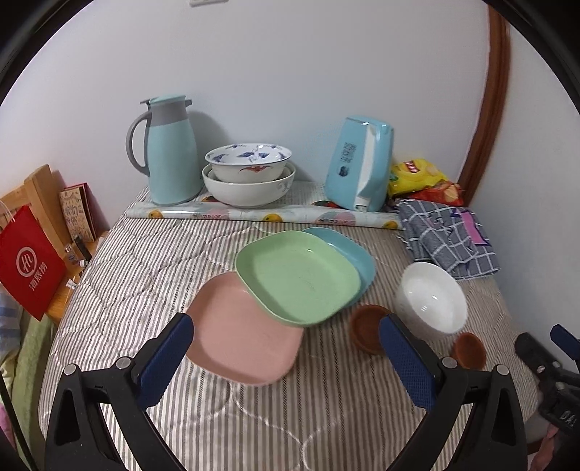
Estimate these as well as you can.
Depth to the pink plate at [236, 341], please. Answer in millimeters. 252 mm
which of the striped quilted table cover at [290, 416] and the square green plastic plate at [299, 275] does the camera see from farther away the square green plastic plate
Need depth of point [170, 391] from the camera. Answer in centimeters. 19.6 cm
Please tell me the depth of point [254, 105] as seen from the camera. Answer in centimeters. 43.8 cm
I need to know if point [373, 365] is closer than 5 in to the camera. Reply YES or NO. NO
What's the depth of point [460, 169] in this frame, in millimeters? 540 mm
